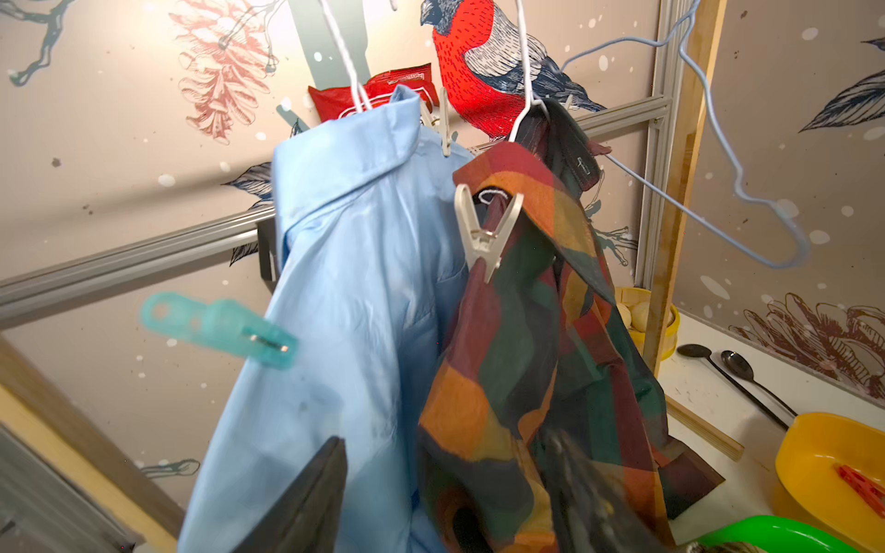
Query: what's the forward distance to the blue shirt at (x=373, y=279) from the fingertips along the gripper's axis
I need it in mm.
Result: 100 mm
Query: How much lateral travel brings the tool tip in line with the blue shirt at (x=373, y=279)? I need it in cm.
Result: left 4.0 cm
